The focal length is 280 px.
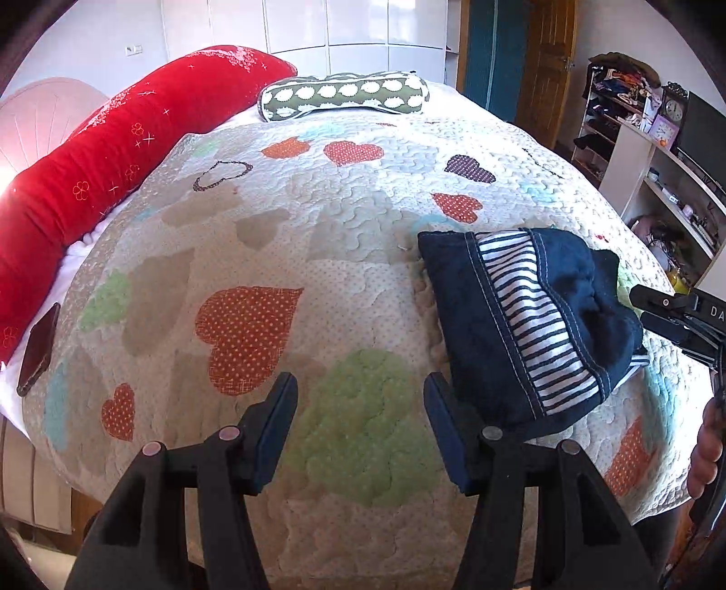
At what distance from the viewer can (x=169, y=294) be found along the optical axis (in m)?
0.216

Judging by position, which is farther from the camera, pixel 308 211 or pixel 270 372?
pixel 308 211

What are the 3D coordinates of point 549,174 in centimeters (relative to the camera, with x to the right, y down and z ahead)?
(30.4, -21.0, 33.8)

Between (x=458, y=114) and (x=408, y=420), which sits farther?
(x=458, y=114)

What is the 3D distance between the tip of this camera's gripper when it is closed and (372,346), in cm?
5.5

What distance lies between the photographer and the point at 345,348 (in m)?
0.183

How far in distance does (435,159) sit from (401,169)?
0.073 metres

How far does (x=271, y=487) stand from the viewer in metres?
0.130

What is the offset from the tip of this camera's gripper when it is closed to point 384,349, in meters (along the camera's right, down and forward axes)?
(0.015, -0.006, 0.052)

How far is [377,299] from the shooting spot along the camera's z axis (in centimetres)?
20.7

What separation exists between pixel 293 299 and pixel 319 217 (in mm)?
107

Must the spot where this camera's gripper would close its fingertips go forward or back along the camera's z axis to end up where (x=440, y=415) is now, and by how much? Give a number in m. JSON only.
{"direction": "back", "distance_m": 0.037}

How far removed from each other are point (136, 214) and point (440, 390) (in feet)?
1.576

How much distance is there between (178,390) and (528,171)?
20.19 inches

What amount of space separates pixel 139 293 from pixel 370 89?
0.615m

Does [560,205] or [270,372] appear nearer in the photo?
[270,372]

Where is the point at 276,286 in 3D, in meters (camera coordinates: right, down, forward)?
(-0.068, -0.015, 0.217)

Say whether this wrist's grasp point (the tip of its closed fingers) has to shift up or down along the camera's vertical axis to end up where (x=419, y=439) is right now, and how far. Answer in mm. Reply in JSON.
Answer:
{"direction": "down", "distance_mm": 43}

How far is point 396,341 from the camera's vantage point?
18.5 cm

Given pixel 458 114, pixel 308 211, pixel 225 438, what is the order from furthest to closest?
1. pixel 458 114
2. pixel 308 211
3. pixel 225 438

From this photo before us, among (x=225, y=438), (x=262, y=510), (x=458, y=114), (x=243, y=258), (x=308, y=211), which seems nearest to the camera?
(x=225, y=438)

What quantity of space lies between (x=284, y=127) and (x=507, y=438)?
0.624 meters

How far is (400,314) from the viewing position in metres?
0.198

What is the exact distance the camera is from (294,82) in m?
0.508

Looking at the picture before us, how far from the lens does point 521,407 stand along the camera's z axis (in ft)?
0.442

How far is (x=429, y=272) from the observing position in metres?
0.207

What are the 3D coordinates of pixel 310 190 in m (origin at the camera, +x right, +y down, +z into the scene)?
(-0.060, -0.136, 0.309)
